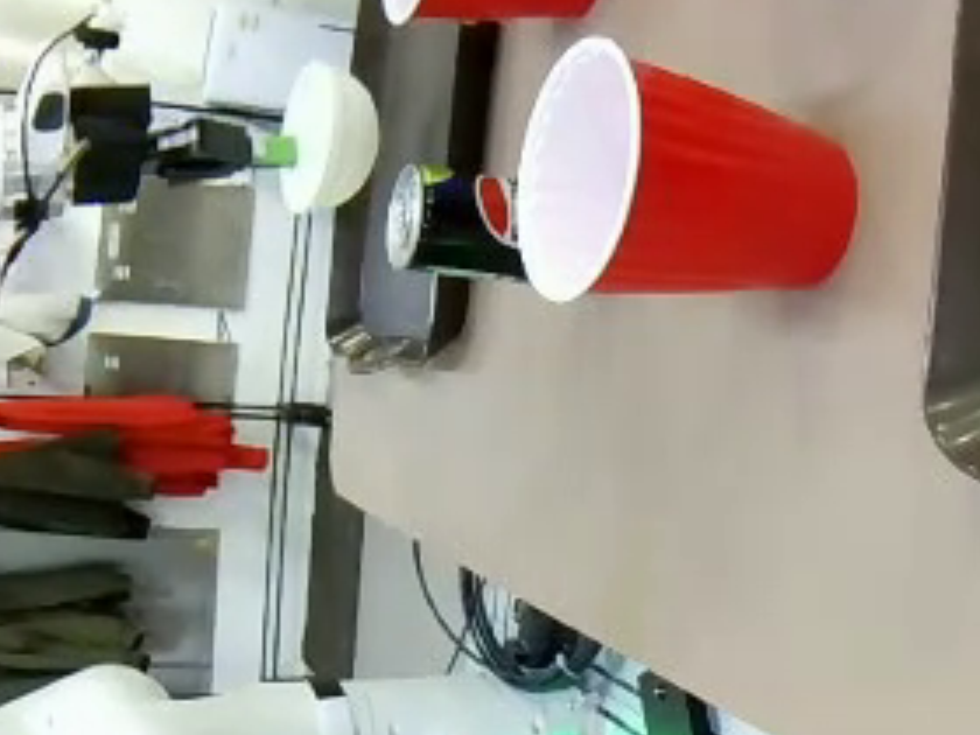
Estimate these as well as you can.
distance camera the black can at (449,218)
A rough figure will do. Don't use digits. Fifty-nine centimetres.
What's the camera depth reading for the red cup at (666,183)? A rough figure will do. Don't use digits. Forty-two centimetres.
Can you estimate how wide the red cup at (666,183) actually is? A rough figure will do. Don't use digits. Eight centimetres.
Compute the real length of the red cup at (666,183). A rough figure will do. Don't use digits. Thirteen centimetres.
